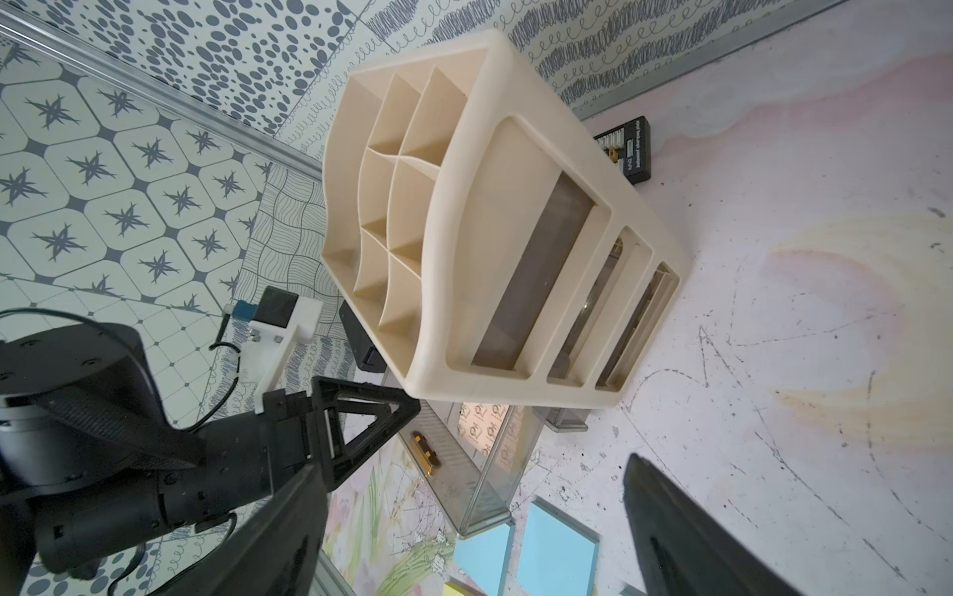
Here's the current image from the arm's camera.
Input: If we only count the gripper's forward direction, how far is the small black box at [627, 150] from the fingertips? I need it in cm. A rough figure will do. Tell me briefly.
Output: Approximately 34 centimeters.
Input: In the wrist camera image, does the gripper need to move up or down to point straight at the small black box? Answer in a sentence.
Output: Shift up, then it points at the small black box.
Input: Compared with the jaws, is the small black box on the left or the right? Tell me briefly.
Output: Easy: right.
